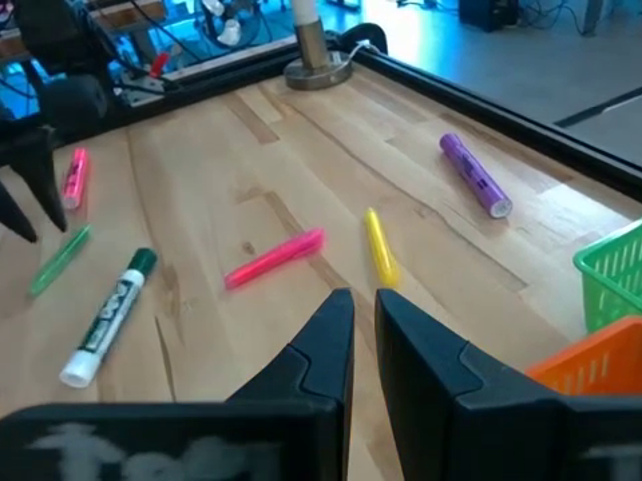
Q1. Looking at this photo, what's the depth of the spot at pixel (39, 51)?
A1. About 21 inches

Q2. Depth to the spot at pixel (566, 223), please.
A2. About 13 inches

Q3. Give the 3D distance separating the spot at pixel (39, 51) and the spot at pixel (462, 333).
A3. About 23 inches

Q4. I'm trying to figure out how much farther back the spot at pixel (561, 115) is than the spot at pixel (462, 333). Any idea?
A4. About 74 inches

Q5. Measure the spot at pixel (36, 368) to the spot at pixel (161, 238), straight line.
A5. About 5 inches

Q6. Camera-wise, the spot at pixel (161, 238) or the spot at pixel (36, 368), which is closer?
A6. The spot at pixel (36, 368)

Q7. What's the camera depth reading for the spot at pixel (186, 219)?
A7. About 16 inches

